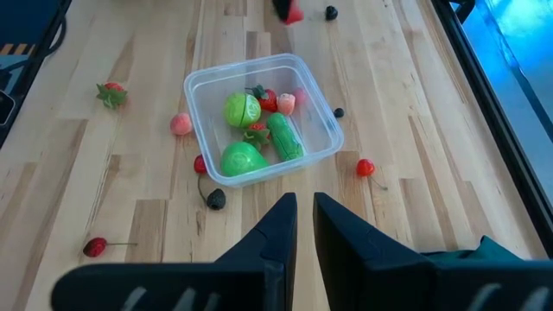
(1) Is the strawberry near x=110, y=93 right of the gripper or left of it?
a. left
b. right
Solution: a. left
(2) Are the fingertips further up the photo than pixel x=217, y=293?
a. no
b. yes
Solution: b. yes
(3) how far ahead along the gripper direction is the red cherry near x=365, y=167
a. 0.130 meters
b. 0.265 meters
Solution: b. 0.265 meters
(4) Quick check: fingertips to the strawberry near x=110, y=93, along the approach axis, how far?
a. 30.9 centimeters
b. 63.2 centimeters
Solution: a. 30.9 centimeters
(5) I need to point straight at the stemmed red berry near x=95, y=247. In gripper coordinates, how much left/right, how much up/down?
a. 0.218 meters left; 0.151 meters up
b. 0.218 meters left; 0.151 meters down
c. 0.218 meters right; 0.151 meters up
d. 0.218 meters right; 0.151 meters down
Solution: b. 0.218 meters left; 0.151 meters down
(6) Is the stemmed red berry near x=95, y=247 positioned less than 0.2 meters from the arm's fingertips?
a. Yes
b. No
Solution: b. No
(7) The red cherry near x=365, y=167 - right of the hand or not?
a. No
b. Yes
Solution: b. Yes
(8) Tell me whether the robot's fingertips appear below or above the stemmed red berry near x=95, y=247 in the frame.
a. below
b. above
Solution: b. above
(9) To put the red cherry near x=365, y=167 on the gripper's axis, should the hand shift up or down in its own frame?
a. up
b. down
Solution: b. down
